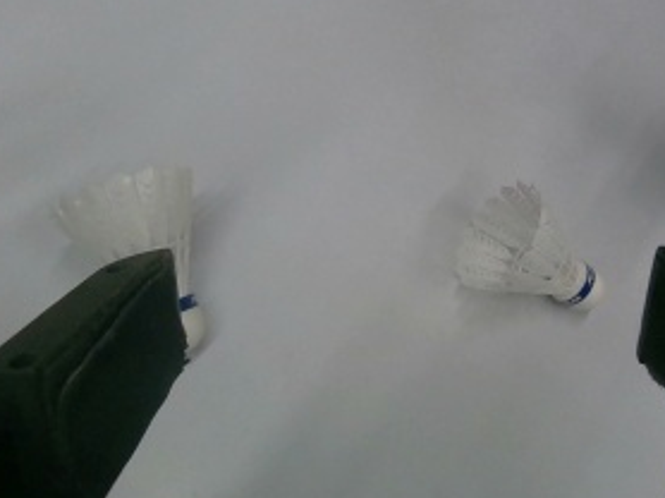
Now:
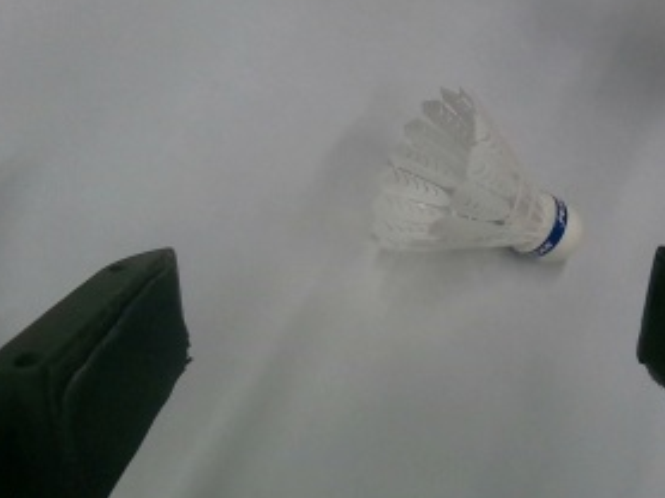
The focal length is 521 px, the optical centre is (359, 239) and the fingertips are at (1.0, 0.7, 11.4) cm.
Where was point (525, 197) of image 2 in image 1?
[566, 263]
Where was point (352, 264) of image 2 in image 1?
[437, 294]
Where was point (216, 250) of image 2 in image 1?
[344, 273]
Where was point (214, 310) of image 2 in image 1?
[329, 320]
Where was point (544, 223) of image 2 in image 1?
[577, 282]
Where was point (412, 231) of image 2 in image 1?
[482, 275]
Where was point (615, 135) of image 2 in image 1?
[638, 222]
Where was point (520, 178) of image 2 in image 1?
[564, 249]
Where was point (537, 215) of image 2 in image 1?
[573, 276]
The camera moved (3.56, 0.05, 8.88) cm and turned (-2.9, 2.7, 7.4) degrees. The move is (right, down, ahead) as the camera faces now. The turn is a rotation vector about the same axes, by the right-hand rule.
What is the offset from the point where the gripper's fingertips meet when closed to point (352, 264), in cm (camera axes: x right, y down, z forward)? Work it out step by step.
Same point in image 1: (437, 294)
Lens distortion: small
Corrected for the turn = (437, 294) rotated by (2.9, -2.7, -7.4) degrees = (417, 258)
Shift in x = 417 − 352 = 65 px
Pixels from centre = 417 − 359 = 58 px
Depth = (focal length × move right − pixels from centre × move ahead) / shift = (521 × 3.56 − 58 × 8.88) / 65 = (1854.76 − 515.04) / 65 = 1339.72 / 65 = 20.6 cm
Right of the camera = (x − centre x) × depth / focal length = (352 − 359) × 20.6 / 521 = -0.3 cm
Down from the camera = (y − centre y) × depth / focal length = (264 − 239) × 20.6 / 521 = 1.0 cm
Offset = (right, down, depth) − fingertips = (-0.3, 1.0, 20.6) − (1.0, 0.7, 11.4) = (-1.3, 0.3, 9.2) cm
Between the fingers? no
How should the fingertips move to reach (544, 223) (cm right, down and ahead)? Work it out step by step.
Same point in image 1: (577, 282)
Lens distortion: small
Corrected for the turn = (577, 282) rotated by (2.9, -2.7, -7.4) degrees = (550, 229)
Shift in x = 550 − 544 = 6 px, too small to triangulate
Depth by eye ≈ 19.9 cm
Right of the camera = (x − centre x) × depth / focal length = (544 − 359) × 19.9 / 521 = 7.1 cm
Down from the camera = (y − centre y) × depth / focal length = (223 − 239) × 19.9 / 521 = -0.6 cm
Offset = (right, down, depth) − fingertips = (7.1, -0.6, 19.9) − (1.0, 0.7, 11.4) = (6.1, -1.3, 8.5) cm
Between the fingers? no
